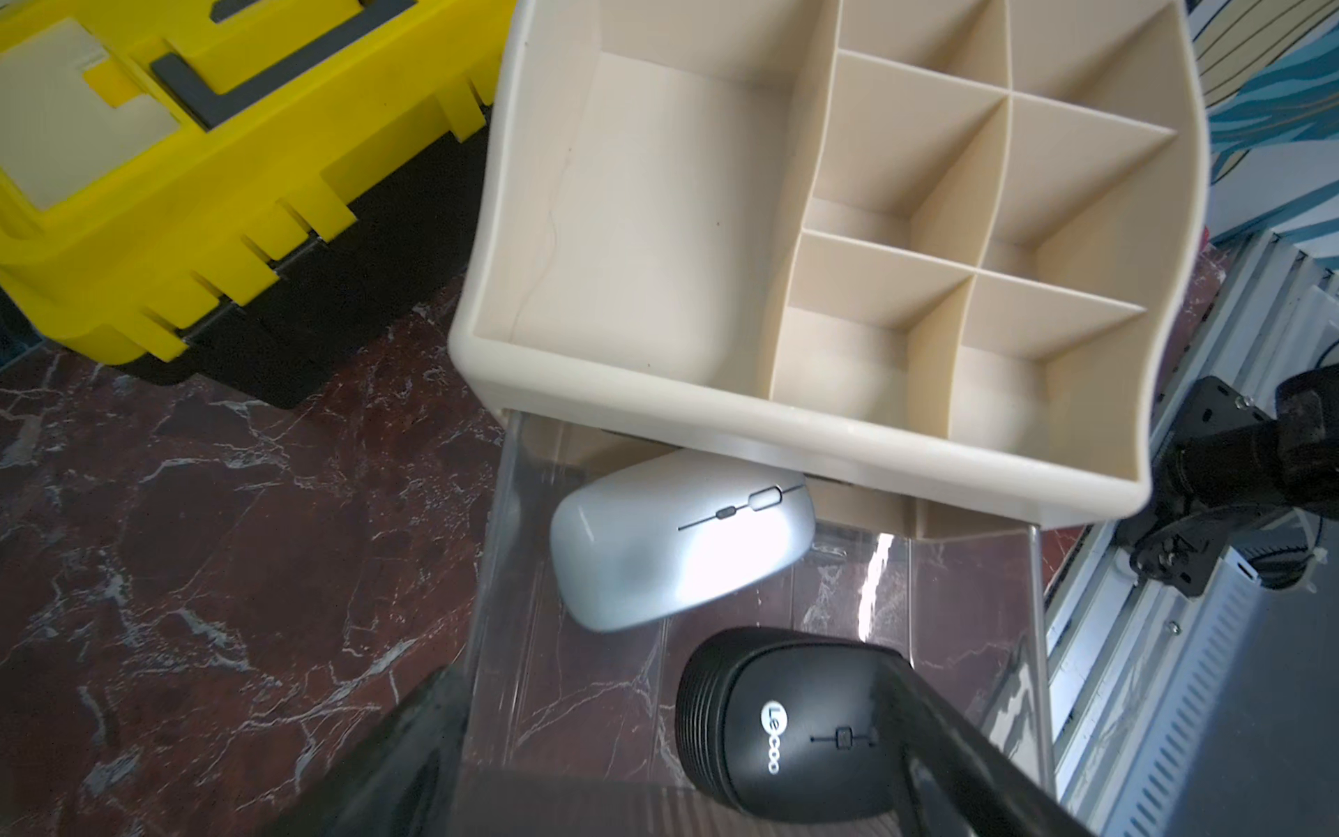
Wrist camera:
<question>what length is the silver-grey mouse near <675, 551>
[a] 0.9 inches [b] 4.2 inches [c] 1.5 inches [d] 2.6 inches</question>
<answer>b</answer>
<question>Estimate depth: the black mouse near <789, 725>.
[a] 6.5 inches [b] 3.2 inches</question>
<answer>a</answer>
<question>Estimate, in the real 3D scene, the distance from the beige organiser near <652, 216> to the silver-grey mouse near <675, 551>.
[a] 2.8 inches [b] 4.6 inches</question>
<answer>b</answer>
